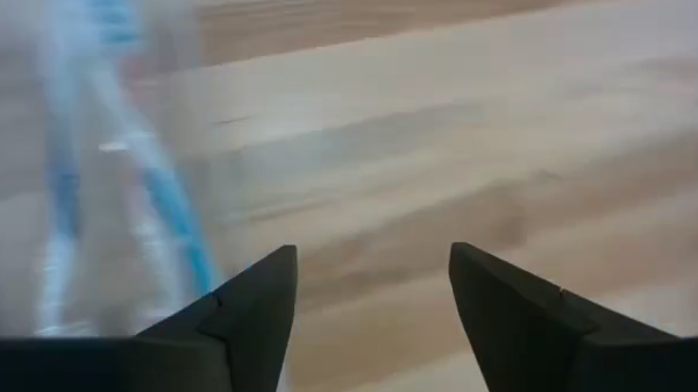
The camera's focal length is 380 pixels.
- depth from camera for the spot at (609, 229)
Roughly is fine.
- about 22cm
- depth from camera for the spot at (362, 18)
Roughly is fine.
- about 20cm
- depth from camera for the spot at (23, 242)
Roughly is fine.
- about 16cm
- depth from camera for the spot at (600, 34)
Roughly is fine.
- about 23cm
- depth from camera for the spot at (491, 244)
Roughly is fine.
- about 20cm
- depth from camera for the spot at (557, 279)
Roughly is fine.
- about 21cm
